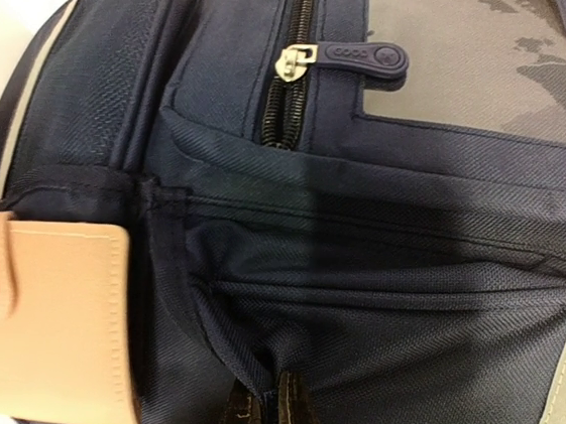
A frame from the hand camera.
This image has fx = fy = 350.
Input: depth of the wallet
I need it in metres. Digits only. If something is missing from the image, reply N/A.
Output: 0.095
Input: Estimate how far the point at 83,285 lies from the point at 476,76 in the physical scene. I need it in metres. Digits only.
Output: 0.156
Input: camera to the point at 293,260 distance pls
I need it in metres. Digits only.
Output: 0.104
